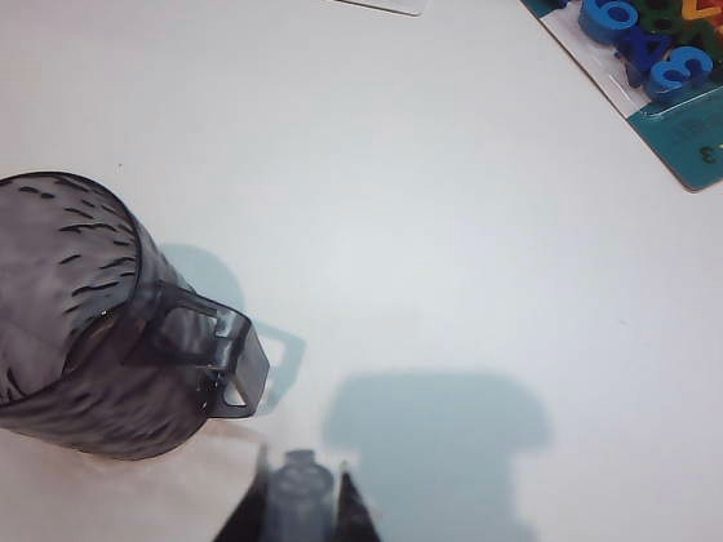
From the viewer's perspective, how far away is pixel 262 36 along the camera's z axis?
0.343 m

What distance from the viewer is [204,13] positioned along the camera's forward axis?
35.5 cm

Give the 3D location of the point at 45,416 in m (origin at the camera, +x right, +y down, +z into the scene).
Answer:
(-0.089, 0.041, 0.167)

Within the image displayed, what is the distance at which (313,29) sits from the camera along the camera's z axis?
0.343 metres

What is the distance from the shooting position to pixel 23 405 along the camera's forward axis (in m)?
0.157

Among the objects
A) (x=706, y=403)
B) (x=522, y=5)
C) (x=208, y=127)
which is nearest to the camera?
(x=706, y=403)

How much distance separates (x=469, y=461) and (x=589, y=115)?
185 mm

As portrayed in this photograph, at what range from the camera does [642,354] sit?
24.7cm

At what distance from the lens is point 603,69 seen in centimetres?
31.2

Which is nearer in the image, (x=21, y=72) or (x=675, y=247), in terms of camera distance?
(x=675, y=247)

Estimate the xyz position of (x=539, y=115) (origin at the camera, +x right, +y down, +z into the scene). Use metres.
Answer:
(0.092, -0.081, 0.304)

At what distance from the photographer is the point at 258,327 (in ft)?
0.866

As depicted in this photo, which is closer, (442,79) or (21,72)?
(442,79)

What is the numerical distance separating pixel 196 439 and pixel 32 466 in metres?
0.069

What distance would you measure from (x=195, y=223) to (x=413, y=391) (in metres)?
0.135

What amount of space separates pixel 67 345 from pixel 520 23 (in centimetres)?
28.8

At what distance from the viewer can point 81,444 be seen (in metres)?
0.206

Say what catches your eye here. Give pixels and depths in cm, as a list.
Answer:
- pen (298, 489): 23.4 cm
